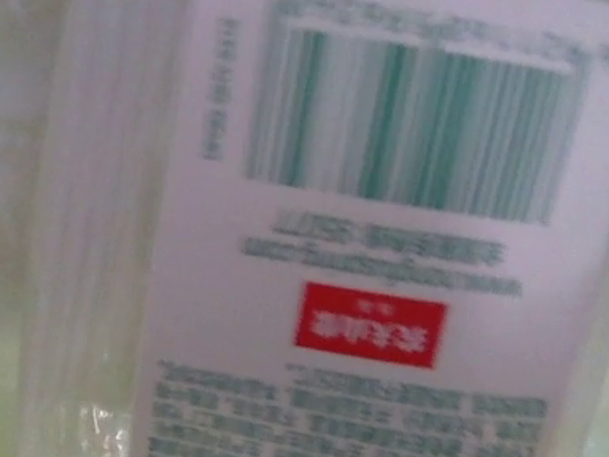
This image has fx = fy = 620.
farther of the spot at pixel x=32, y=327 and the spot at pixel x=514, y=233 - the spot at pixel x=32, y=327
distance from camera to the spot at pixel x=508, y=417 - 6.6 cm
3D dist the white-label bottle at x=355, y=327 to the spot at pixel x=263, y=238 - 1.3 cm
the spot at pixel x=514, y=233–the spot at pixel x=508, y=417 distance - 1.9 cm
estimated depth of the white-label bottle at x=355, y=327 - 6.5 cm
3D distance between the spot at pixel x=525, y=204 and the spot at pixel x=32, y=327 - 8.9 cm
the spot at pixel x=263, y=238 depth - 6.4 cm
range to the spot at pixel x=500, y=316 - 6.6 cm
